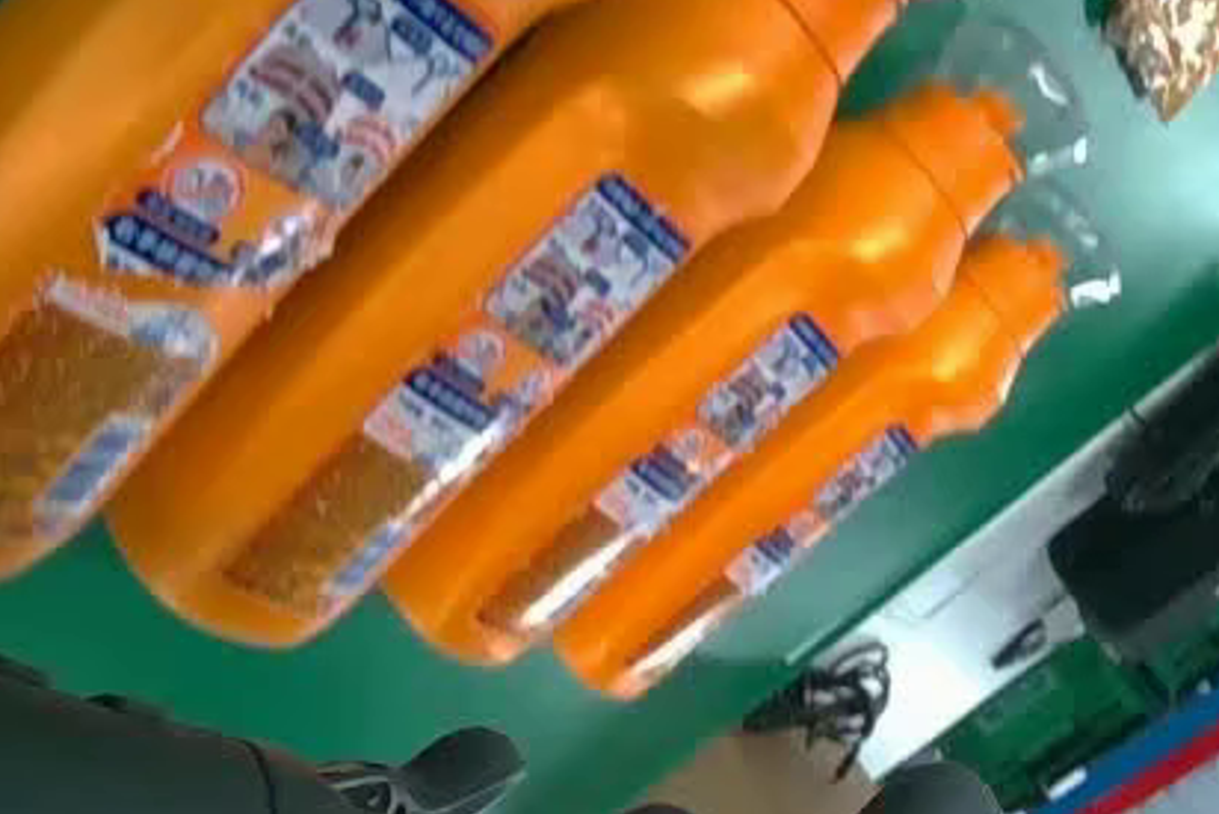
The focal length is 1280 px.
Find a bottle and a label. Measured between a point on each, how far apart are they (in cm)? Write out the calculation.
Bottle: at (93, 202), depth: about 25.6 cm
Label: at (362, 63), depth: about 26.1 cm
Difference in the image plane: about 6.1 cm
Depth difference = 26.1 - 25.6 = 0.5 cm
Distance = sqrt(difference in the image plane^2 + depth difference^2) = sqrt(6.1^2 + 0.5^2) = 6.1 cm
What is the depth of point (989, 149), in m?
0.438
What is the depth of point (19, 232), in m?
0.255
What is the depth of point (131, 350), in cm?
28.0
